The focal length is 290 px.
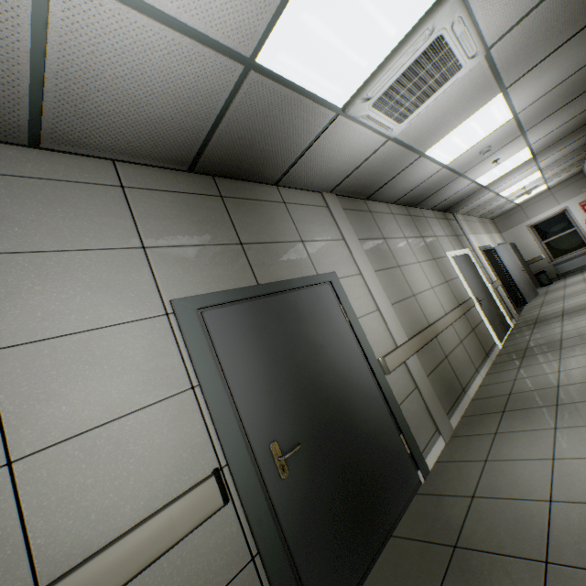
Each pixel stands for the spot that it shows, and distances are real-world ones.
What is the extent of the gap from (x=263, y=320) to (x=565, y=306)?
8094mm

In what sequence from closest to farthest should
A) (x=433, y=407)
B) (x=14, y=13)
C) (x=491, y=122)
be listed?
(x=14, y=13), (x=433, y=407), (x=491, y=122)

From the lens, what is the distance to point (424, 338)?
388 cm

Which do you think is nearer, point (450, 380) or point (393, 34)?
point (393, 34)

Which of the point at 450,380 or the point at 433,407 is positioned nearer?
the point at 433,407

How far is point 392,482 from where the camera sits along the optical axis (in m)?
2.49

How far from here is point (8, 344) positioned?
1.35 meters

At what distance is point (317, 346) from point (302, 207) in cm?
169

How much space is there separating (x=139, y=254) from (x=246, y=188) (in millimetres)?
1377

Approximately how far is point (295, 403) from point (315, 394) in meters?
0.23

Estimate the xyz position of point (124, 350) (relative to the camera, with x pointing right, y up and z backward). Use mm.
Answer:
(-940, -320, -1639)

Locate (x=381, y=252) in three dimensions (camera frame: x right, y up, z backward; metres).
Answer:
(1.29, 0.59, -4.26)

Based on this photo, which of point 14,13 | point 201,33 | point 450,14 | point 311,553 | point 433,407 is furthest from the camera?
point 433,407

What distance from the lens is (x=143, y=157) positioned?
215 centimetres

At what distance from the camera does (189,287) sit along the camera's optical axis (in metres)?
2.06

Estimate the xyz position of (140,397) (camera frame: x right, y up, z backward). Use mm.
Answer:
(-828, -569, -1591)

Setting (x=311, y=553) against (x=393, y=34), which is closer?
(x=311, y=553)

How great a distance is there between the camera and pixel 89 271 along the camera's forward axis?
5.55 ft

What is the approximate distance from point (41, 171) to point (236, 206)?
54.1 inches

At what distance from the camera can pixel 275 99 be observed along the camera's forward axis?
2148 mm

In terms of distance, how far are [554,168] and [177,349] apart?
10953 millimetres

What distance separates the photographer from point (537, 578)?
1.53 metres

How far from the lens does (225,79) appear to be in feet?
6.07
